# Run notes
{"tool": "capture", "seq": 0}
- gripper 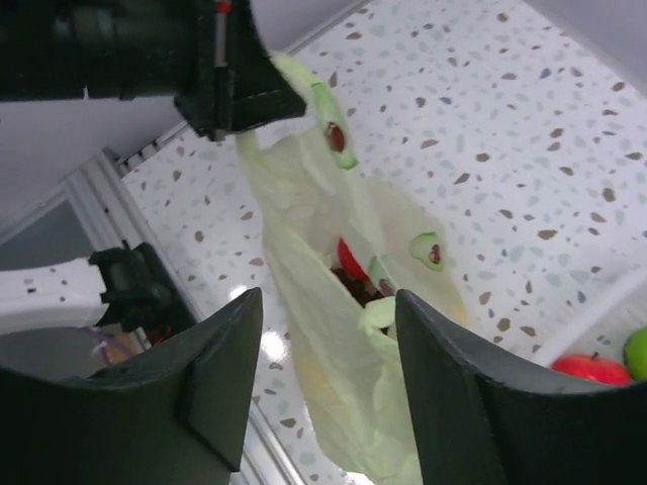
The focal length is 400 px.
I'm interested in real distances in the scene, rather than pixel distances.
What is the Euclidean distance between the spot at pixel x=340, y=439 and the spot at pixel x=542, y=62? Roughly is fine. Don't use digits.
sixty-one centimetres

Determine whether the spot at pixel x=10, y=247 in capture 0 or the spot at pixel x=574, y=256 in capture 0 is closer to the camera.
the spot at pixel x=574, y=256 in capture 0

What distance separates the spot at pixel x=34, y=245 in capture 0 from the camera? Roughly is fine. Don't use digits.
sixty-four centimetres

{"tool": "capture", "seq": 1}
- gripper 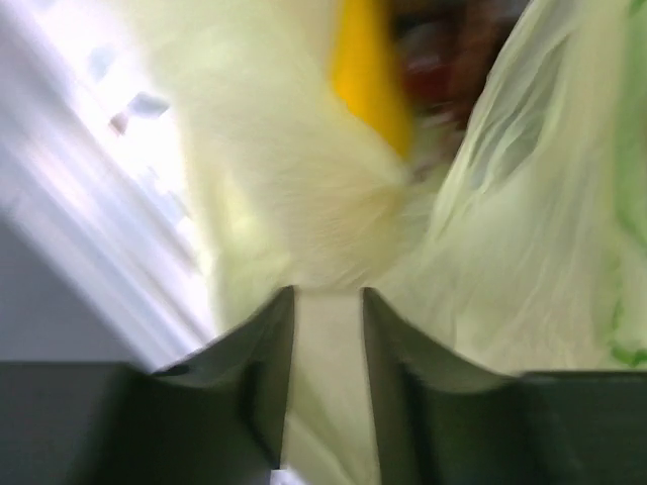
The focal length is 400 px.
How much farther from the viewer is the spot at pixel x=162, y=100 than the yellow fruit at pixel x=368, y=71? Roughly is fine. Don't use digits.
three centimetres

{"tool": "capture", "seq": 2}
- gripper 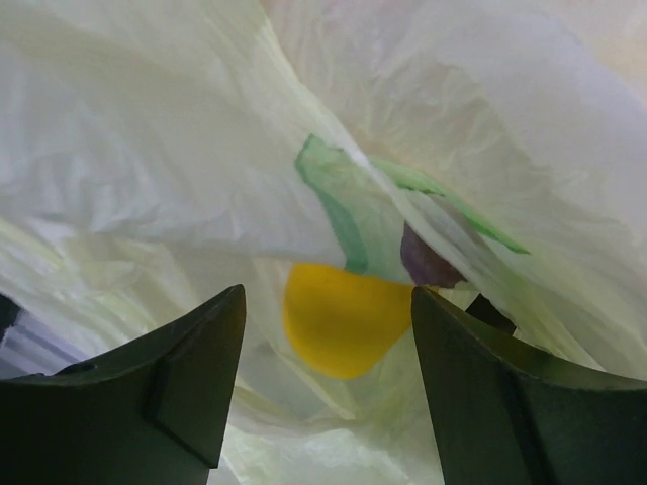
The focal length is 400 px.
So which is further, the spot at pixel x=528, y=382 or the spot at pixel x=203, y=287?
the spot at pixel x=203, y=287

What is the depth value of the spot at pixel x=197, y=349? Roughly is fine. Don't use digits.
ten centimetres

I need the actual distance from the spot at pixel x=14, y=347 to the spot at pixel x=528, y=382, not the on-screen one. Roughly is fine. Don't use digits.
thirty centimetres

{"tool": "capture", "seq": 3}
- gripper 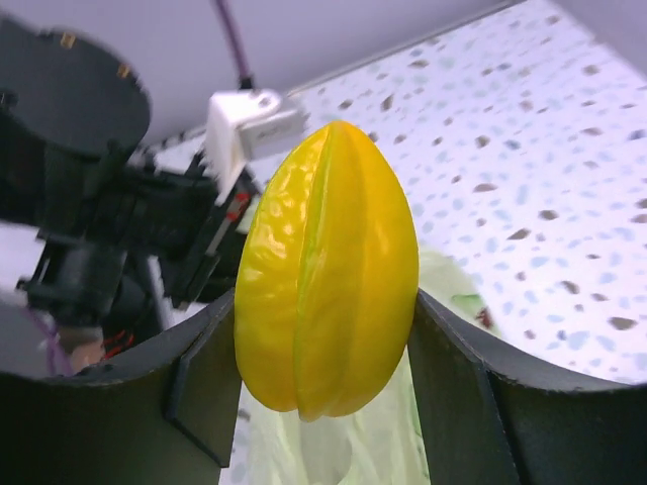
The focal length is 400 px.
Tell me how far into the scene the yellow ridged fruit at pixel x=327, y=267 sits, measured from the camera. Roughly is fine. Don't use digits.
eleven centimetres

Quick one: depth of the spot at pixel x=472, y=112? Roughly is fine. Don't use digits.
fifty-five centimetres

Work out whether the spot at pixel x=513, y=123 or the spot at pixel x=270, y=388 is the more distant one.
the spot at pixel x=513, y=123

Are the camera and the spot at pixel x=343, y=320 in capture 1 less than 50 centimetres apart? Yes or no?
yes

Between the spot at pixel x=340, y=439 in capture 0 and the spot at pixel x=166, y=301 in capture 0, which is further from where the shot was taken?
the spot at pixel x=166, y=301 in capture 0

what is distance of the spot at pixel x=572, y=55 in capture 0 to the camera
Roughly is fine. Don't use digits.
sixty centimetres

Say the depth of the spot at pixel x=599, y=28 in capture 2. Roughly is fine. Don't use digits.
sixteen centimetres

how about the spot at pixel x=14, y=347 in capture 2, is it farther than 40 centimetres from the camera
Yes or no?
no

